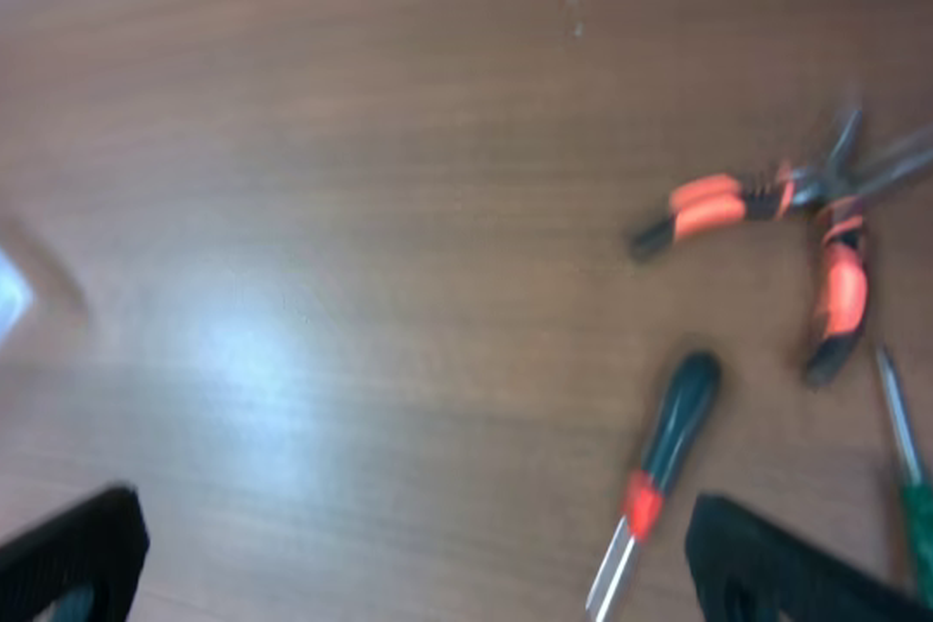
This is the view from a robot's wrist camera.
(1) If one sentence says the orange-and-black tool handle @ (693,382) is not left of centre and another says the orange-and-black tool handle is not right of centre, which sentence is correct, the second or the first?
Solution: The first.
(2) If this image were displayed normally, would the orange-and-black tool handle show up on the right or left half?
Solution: Right.
